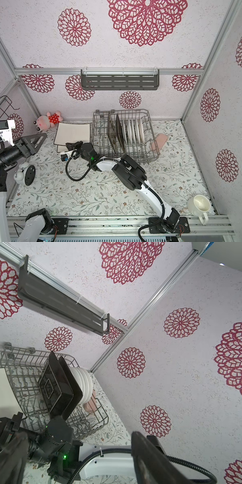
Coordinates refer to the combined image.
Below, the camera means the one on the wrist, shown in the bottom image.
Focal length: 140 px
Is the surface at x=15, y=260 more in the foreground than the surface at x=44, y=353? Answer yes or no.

Yes

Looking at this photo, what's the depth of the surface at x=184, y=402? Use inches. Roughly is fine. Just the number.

34

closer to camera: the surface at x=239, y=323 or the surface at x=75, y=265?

surface at x=75, y=265

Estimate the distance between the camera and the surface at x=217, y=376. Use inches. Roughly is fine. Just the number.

33

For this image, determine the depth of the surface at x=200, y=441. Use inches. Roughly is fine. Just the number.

33

